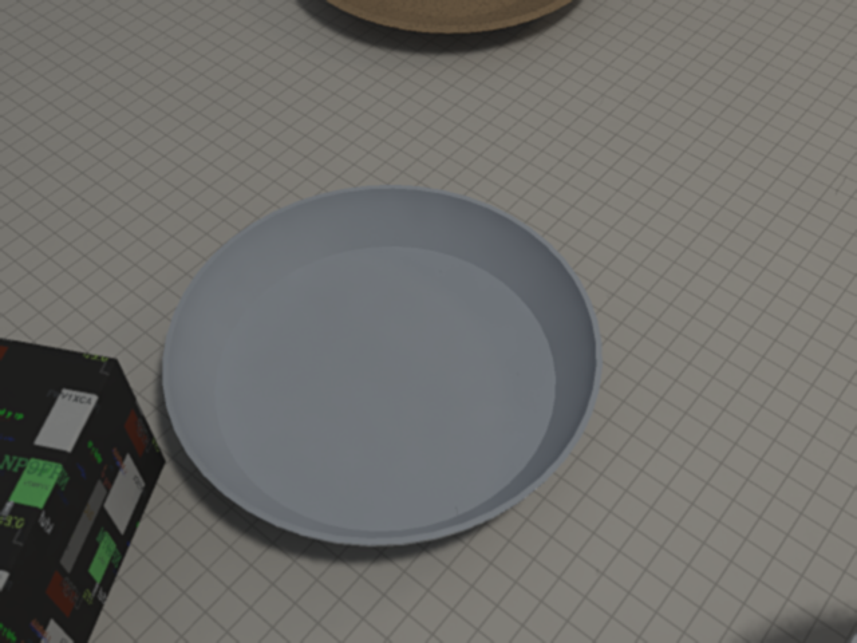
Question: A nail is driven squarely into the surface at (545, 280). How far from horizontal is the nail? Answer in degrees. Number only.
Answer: 30

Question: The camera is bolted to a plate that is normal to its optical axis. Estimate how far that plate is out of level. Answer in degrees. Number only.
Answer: 37

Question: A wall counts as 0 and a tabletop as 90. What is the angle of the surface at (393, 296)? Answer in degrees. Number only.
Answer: 90

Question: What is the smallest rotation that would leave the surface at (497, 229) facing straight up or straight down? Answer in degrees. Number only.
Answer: 64

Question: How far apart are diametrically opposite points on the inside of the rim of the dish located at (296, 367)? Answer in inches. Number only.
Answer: 5.5

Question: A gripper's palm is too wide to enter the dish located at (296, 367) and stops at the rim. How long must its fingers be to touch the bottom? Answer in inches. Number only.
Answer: 0.8

